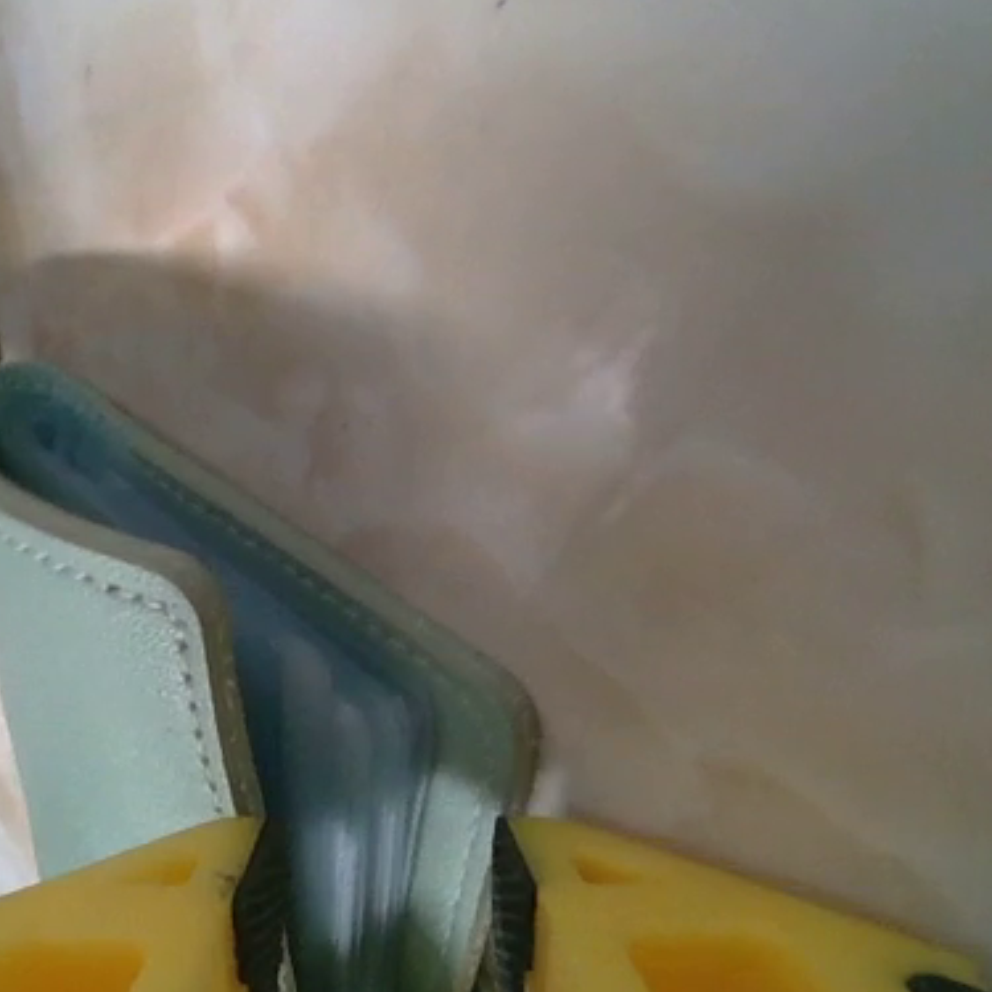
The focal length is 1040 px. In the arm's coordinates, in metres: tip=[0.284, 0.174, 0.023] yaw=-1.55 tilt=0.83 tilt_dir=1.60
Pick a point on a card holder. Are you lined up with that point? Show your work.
Card holder: at (144, 588)
Where the gripper would land if it went straight down: (390, 865)
Gap right in the image ≈ -0.023 m
Gap up in the image ≈ 0.022 m
Image right, in the arm's axes = (cos(yaw), sin(yaw)) = (cos(-1.55), sin(-1.55)) = (0.021, -1.000)
Image up, in the arm's axes = (-sin(yaw), cos(yaw)) = (1.000, 0.021)
Move = gap right * image right + gap up * image up = -0.023 * (0.021, -1.000) + 0.022 * (1.000, 0.021) = (0.022, 0.023) m
Goal = tip + move = (0.284, 0.174) + (0.022, 0.023) = (0.306, 0.197) m
Distance to move = sqrt(0.022^2 + 0.023^2) = 0.032 m
Lined up (within 0.02 m)? 0.032 >= 0.02, so no
